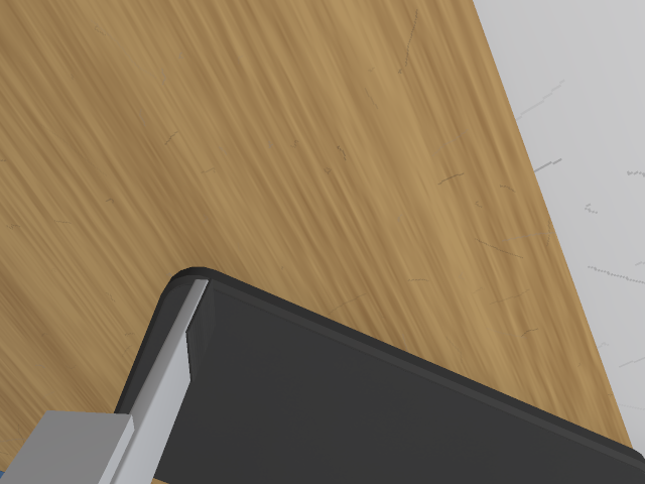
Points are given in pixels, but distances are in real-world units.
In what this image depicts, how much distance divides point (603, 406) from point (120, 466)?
5.72 inches

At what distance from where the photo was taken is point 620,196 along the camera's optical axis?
14.5cm

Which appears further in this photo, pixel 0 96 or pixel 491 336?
pixel 491 336

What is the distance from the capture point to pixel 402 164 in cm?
14.4

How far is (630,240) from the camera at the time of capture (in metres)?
0.15

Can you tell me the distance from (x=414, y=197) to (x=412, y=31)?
4.0 centimetres

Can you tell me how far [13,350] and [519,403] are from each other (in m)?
0.15

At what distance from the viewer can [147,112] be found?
0.465ft

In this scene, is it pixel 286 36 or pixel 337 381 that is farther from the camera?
pixel 337 381

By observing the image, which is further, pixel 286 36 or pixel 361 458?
pixel 361 458

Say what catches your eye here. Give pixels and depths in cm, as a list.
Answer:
- phone [348, 408]: 16.7 cm

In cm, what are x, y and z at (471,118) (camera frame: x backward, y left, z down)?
(-13.8, -3.6, -3.0)

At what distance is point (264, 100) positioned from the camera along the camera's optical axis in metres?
0.14

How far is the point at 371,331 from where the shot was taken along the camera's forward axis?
0.17 meters

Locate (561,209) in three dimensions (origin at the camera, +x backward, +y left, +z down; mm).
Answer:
(-147, -62, -8)

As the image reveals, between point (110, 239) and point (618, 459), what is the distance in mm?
160

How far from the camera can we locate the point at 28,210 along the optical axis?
15.5cm

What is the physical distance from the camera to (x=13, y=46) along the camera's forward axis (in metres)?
0.14
